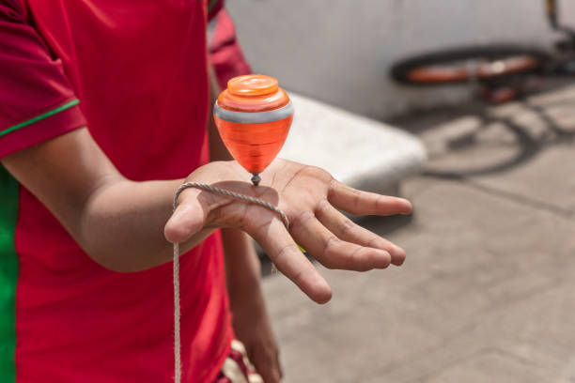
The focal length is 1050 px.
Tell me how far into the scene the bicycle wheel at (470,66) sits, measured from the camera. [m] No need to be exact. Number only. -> 3.35
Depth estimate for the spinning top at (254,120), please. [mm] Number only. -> 692
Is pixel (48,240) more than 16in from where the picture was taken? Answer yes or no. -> Yes.
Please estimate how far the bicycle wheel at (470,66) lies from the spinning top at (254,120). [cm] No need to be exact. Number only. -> 275
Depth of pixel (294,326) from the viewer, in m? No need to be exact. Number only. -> 1.89
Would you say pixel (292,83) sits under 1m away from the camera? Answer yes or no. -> No.
